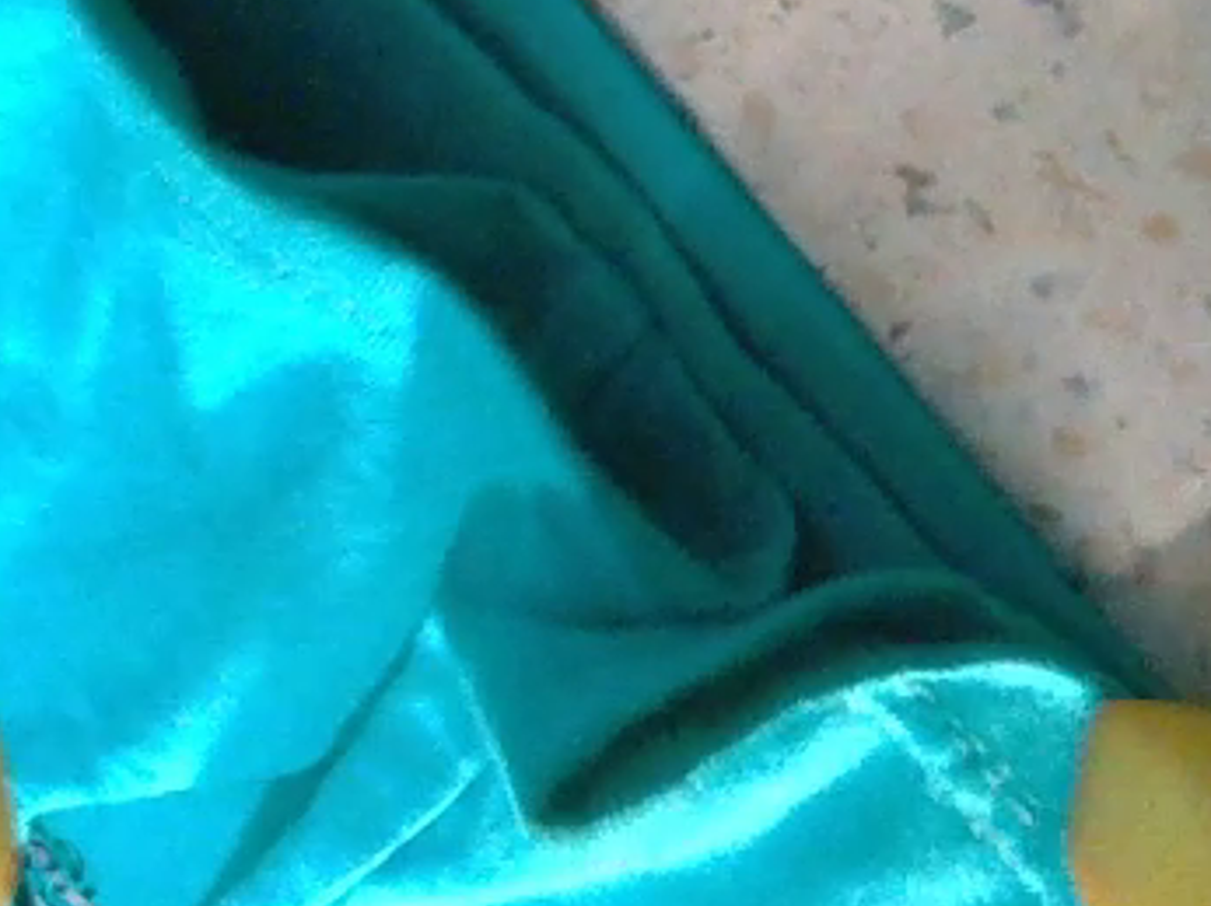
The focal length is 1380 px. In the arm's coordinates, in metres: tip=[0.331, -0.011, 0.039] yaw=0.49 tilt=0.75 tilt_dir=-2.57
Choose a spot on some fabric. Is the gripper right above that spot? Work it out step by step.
Fabric: at (519, 669)
Going straight down, the gripper lands at: (607, 715)
Offset right in the image ≈ -0.006 m
Offset up in the image ≈ 0.001 m
Image right, in the arm's axes = (cos(yaw), sin(yaw)) = (cos(0.49), sin(0.49)) = (0.882, 0.471)
Image up, in the arm's axes = (-sin(yaw), cos(yaw)) = (-0.471, 0.882)
Move = offset right × image right + offset up × image up = -0.006 × (0.882, 0.471) + 0.001 × (-0.471, 0.882) = (-0.006, -0.002) m
Goal = tip + move = (0.331, -0.011) + (-0.006, -0.002) = (0.325, -0.013) m
Length of the move = √((-0.006)² + (-0.002)²) = 0.006 m
Lined up (within 0.02 m)? 0.006 < 0.02, so yes
